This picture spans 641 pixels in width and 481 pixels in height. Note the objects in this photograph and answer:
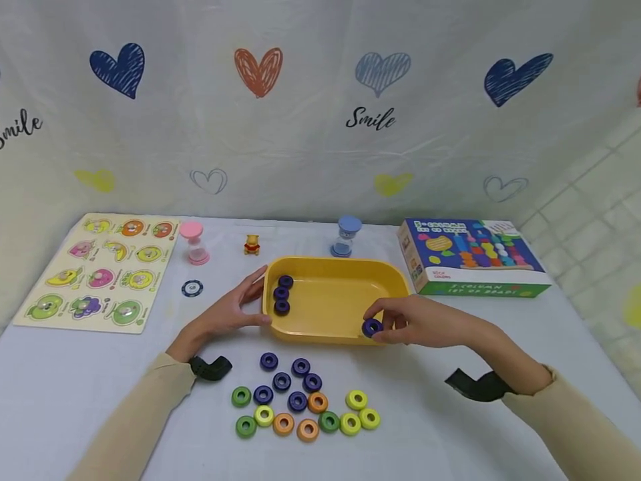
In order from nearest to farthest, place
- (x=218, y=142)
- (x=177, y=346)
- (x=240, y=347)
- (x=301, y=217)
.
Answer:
(x=177, y=346), (x=240, y=347), (x=218, y=142), (x=301, y=217)

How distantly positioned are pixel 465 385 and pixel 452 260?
0.27 meters

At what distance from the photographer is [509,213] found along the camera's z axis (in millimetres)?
784

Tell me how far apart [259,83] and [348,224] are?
12.07 inches

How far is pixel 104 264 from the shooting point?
22.11 inches

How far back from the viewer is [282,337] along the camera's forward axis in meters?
0.52

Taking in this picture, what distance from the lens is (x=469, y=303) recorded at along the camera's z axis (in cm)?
66.1

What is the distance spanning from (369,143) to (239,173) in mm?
264

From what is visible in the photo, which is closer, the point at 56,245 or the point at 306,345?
the point at 306,345

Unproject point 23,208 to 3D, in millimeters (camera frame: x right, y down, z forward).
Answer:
(-533, -65, 489)

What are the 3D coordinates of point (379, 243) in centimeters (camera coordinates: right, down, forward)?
(12.2, 0.7, 70.3)

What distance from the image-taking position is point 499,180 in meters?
0.71

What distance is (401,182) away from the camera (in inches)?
27.55

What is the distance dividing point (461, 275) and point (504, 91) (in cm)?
33.9

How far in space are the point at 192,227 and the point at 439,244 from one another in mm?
468

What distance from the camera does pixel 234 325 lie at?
0.46 meters

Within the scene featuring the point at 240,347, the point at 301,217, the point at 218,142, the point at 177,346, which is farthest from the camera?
the point at 301,217

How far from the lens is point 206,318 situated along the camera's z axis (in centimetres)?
47.1

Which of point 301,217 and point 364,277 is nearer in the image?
point 364,277

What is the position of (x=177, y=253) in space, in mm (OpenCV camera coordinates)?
(-292, 31, 605)

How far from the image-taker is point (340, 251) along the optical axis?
66.1 centimetres

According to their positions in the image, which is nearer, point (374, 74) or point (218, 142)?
point (374, 74)

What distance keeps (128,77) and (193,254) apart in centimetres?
35.0
